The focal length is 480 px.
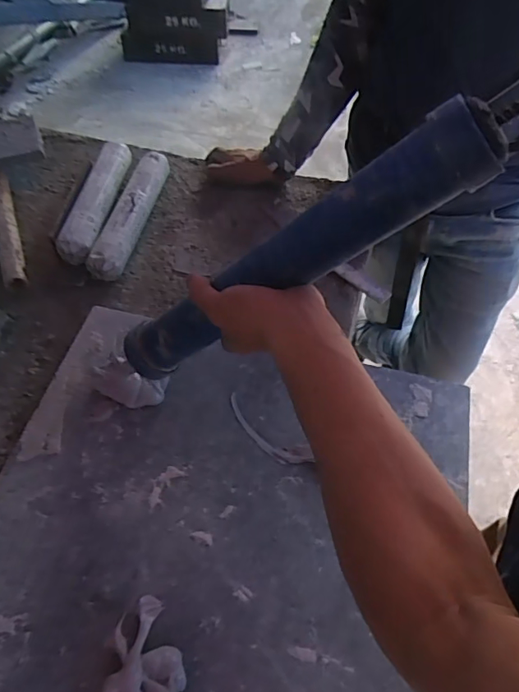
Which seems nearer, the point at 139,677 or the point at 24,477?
the point at 139,677

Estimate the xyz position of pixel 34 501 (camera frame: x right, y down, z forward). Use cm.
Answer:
(-23.5, 16.3, 50.6)

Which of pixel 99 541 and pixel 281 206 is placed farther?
pixel 281 206

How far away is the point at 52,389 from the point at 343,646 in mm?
409

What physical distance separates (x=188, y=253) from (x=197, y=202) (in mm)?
119

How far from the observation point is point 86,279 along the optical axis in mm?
690

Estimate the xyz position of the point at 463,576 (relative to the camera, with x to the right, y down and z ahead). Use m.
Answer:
(0.115, 0.130, 0.272)

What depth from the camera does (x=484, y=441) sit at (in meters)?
1.353

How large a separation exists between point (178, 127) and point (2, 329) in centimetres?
193.4

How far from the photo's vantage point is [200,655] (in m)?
0.433

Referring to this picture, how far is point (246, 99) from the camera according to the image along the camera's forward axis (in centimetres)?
235.4

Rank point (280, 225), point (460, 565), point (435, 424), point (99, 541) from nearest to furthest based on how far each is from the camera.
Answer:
1. point (460, 565)
2. point (99, 541)
3. point (435, 424)
4. point (280, 225)

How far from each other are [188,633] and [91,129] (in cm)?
235.3

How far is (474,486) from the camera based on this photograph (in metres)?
1.284

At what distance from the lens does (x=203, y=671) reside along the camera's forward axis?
0.426 metres

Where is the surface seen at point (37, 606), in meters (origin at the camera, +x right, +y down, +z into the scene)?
(-0.208, 0.244, 0.454)

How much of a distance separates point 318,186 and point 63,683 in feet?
2.450

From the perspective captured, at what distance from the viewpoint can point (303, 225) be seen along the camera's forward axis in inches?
15.45

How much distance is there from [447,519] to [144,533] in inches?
12.35

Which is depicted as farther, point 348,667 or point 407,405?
point 407,405

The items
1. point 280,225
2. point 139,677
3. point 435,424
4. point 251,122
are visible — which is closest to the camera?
point 139,677

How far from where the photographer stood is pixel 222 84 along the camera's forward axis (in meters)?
2.438

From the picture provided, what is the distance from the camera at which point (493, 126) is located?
306 millimetres
